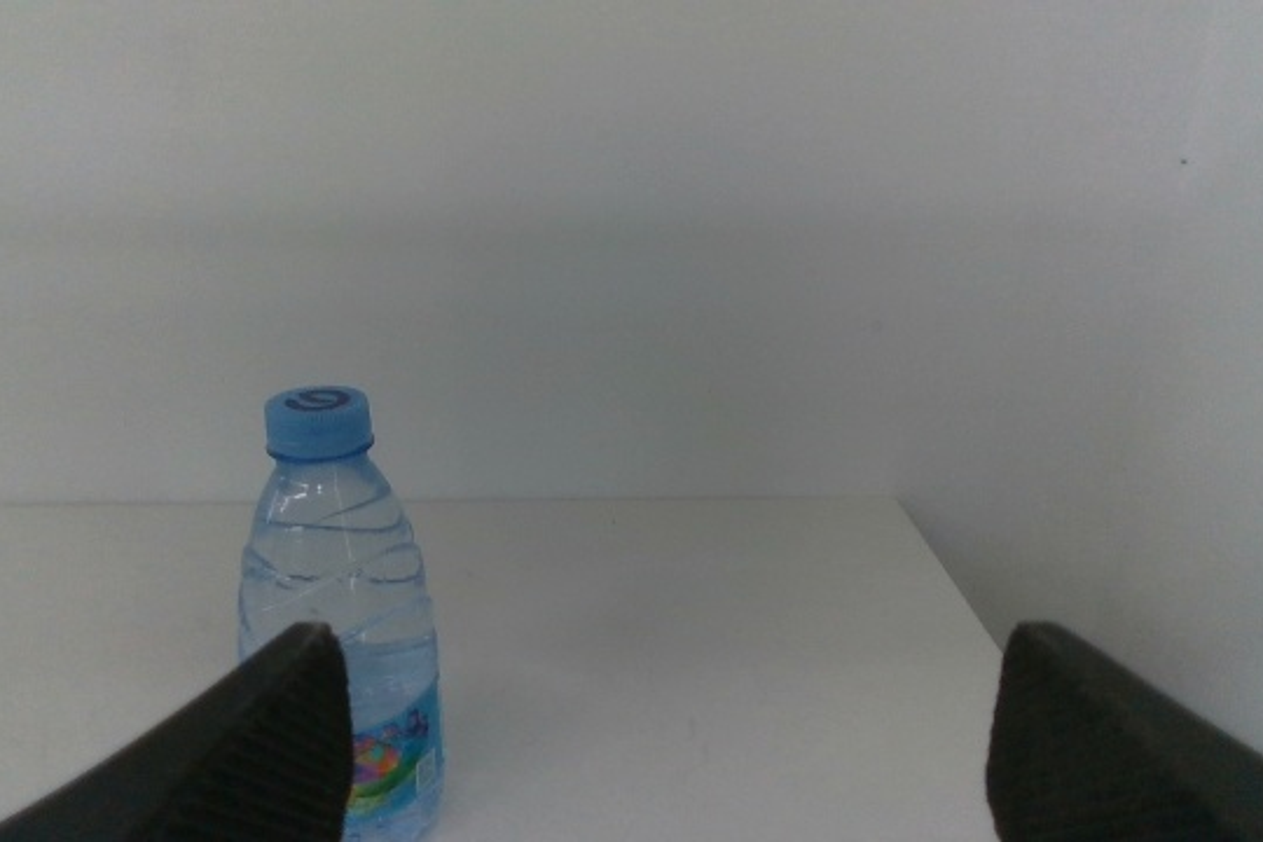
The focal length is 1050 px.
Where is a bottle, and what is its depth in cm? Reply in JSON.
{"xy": [333, 569], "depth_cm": 32.3}
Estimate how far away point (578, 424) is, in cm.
63.4
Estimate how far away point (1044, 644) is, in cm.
10.8
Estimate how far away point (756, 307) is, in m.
0.61
